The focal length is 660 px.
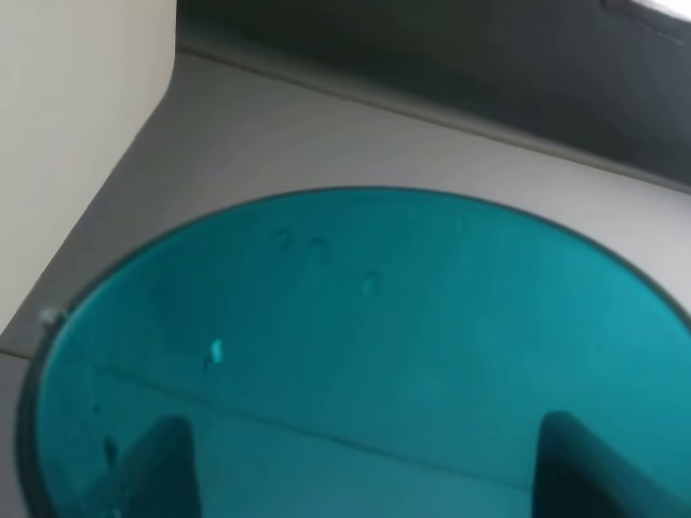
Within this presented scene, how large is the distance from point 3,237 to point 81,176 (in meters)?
0.08

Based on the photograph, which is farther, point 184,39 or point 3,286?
point 184,39

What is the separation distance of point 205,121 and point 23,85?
0.28 m

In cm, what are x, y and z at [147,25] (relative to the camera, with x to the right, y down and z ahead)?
(-14.0, -16.5, 46.5)

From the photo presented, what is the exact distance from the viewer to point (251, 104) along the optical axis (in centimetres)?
63.2

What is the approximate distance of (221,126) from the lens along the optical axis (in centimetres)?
60.9

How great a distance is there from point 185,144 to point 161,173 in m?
0.04

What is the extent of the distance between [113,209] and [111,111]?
0.389 feet

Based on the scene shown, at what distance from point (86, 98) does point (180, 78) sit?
0.24 meters

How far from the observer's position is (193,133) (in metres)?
0.60

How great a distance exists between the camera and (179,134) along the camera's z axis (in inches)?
23.44

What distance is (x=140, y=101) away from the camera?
48.7 centimetres

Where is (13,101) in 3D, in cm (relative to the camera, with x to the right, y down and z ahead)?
(-16.3, -7.8, 32.5)

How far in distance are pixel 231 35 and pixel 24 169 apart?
0.37 m

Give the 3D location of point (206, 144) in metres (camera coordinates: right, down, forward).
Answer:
(-0.127, -0.105, 0.596)

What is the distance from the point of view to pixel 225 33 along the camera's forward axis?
667mm

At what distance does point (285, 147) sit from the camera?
613 millimetres

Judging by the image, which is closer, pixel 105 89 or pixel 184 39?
pixel 105 89

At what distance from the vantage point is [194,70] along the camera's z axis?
0.63 m

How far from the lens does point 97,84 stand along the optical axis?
411 mm
